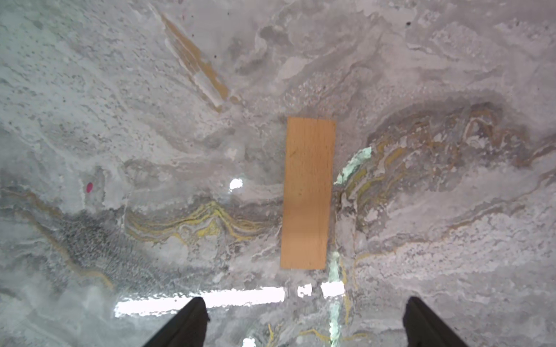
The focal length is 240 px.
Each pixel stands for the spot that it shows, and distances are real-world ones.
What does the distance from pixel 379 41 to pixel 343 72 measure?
0.025m

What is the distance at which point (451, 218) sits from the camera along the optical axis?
0.137 m

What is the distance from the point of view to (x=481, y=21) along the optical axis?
12.2 cm

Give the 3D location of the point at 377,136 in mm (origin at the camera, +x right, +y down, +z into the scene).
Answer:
(57, -20, 132)

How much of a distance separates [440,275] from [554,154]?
9.7 centimetres

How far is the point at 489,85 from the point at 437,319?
125mm

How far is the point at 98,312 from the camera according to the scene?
6.05 inches

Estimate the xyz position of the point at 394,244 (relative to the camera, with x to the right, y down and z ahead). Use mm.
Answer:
(71, 40, 140)

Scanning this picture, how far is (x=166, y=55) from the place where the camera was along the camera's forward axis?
132mm

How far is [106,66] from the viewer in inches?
5.28

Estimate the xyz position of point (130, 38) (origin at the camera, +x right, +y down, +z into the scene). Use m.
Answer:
(-0.074, -0.064, 0.132)

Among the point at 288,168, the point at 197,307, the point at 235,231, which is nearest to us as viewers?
the point at 197,307

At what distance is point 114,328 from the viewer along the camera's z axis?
155mm

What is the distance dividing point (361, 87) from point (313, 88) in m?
0.026

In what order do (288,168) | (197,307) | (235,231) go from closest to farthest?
(197,307)
(288,168)
(235,231)

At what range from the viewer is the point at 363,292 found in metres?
0.146

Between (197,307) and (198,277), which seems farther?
(198,277)

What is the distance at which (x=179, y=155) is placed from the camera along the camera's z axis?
0.139 meters

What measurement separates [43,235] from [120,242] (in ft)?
0.133

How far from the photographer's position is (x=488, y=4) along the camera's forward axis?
12.0cm

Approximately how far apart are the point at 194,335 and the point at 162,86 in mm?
111

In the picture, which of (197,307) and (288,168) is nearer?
(197,307)

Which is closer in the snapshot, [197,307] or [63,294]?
[197,307]
